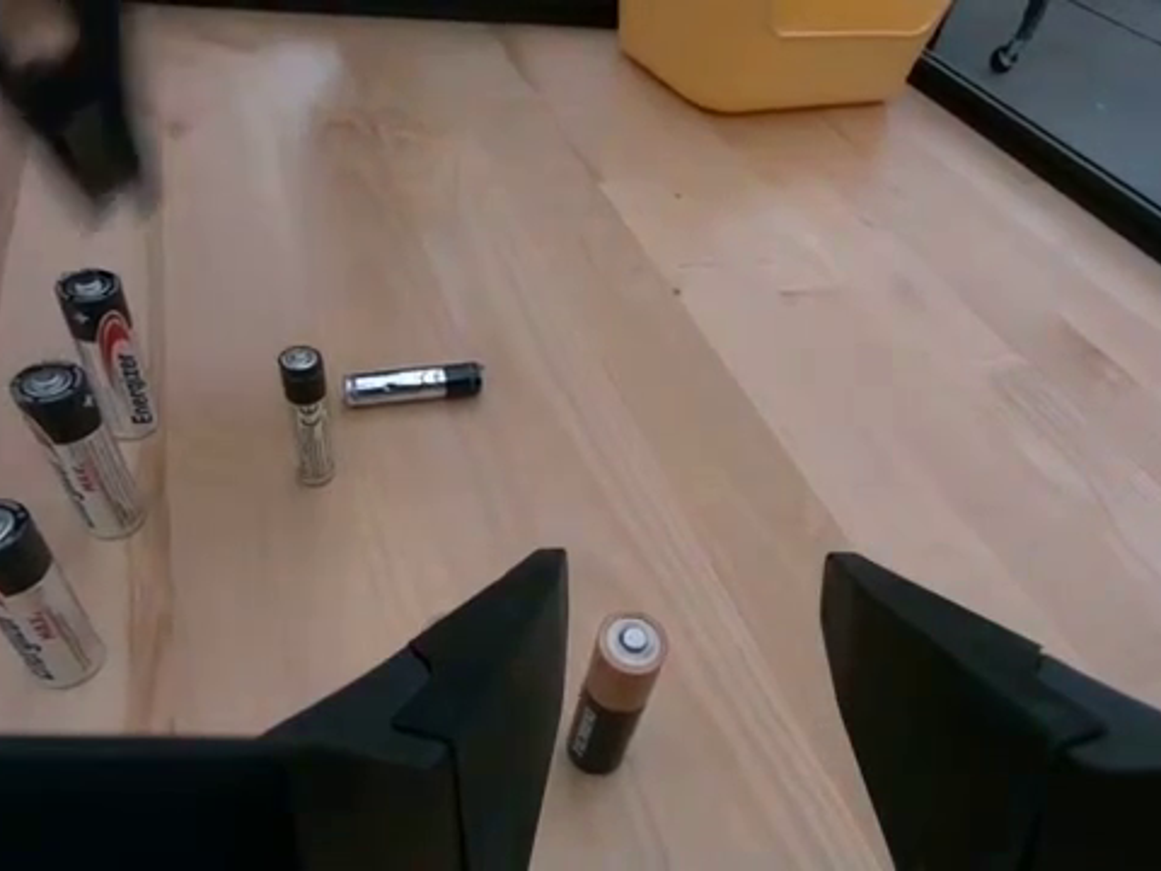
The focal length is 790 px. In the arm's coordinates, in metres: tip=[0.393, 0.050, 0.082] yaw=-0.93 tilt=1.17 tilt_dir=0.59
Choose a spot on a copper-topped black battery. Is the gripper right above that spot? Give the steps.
Copper-topped black battery: pixel (620, 690)
Going straight down, the gripper lands at: (625, 827)
Error right in the image ≈ -0.006 m
Error up in the image ≈ 0.011 m
Image right, in the arm's axes = (cos(yaw), sin(yaw)) = (cos(-0.93), sin(-0.93)) = (0.598, -0.802)
Image up, in the arm's axes = (-sin(yaw), cos(yaw)) = (0.802, 0.598)
Move = error right × image right + error up × image up = -0.006 × (0.598, -0.802) + 0.011 × (0.802, 0.598) = (0.005, 0.011) m
Goal = tip + move = (0.393, 0.050) + (0.005, 0.011) = (0.398, 0.061) m
Distance to move = √(0.005² + 0.011²) = 0.012 m
Lined up (within 0.02 m)? 0.012 < 0.02, so yes
